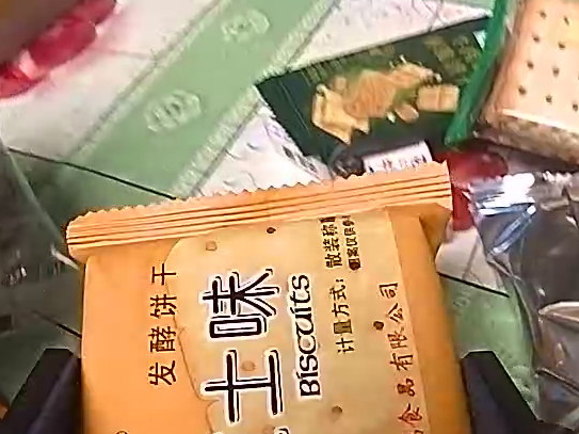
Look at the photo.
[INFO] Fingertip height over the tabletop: 0.040 metres
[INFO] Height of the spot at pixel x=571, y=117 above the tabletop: 0.036 metres
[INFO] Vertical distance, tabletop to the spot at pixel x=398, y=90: 0.025 metres
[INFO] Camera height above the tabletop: 0.158 metres
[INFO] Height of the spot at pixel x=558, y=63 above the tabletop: 0.042 metres
